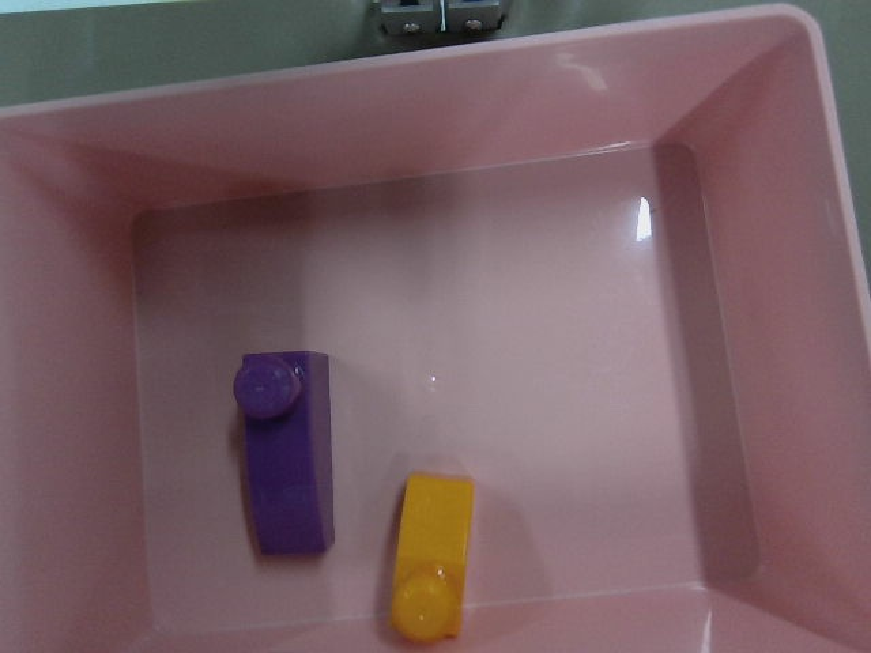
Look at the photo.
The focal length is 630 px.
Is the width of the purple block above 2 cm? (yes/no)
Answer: yes
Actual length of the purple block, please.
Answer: 9.3 cm
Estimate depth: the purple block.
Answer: 26.8 cm
